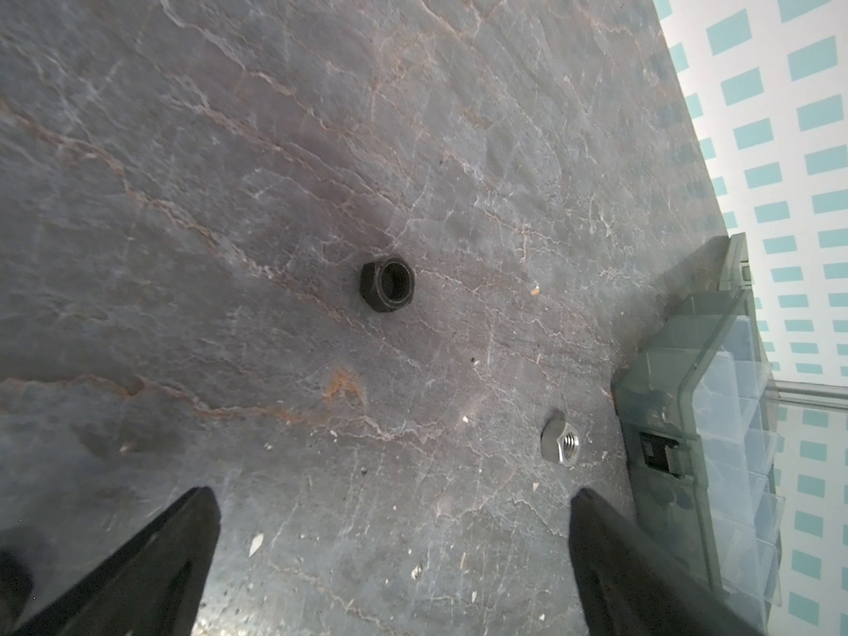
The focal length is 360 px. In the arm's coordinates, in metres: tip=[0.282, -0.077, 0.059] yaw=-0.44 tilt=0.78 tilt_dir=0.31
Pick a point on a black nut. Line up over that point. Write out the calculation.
Black nut: pixel (387, 274)
Going straight down, the gripper lands at: (307, 455)
Error right in the picture ≈ 0.034 m
Error up in the picture ≈ 0.066 m
Picture right, in the arm's axes = (cos(yaw), sin(yaw)) = (cos(-0.44), sin(-0.44)) = (0.905, -0.426)
Picture up, in the arm's axes = (-sin(yaw), cos(yaw)) = (0.426, 0.905)
Move = error right · picture right + error up · picture up = 0.034 · (0.905, -0.426) + 0.066 · (0.426, 0.905) = (0.059, 0.045) m
Target = tip + move = (0.282, -0.077) + (0.059, 0.045) = (0.341, -0.032) m
Length of the move = √(0.059² + 0.045²) = 0.074 m
Lined up to begin with (within 0.02 m)? 0.074 ≥ 0.02, so no
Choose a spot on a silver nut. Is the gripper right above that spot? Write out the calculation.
Silver nut: pixel (560, 438)
Going straight down, the gripper lands at: (307, 455)
Error right in the picture ≈ 0.157 m
Error up in the picture ≈ -0.020 m (measured in the arm's xy plane; from this camera angle, the point appears above the landing spot)
Picture right, in the arm's axes = (cos(yaw), sin(yaw)) = (cos(-0.44), sin(-0.44)) = (0.905, -0.426)
Picture up, in the arm's axes = (-sin(yaw), cos(yaw)) = (0.426, 0.905)
Move = error right · picture right + error up · picture up = 0.157 · (0.905, -0.426) + (-0.020) · (0.426, 0.905) = (0.134, -0.085) m
Target = tip + move = (0.282, -0.077) + (0.134, -0.085) = (0.416, -0.162) m
Length of the move = √(0.134² + (-0.085)²) = 0.159 m
Lined up (within 0.02 m)? 0.159 ≥ 0.02, so no
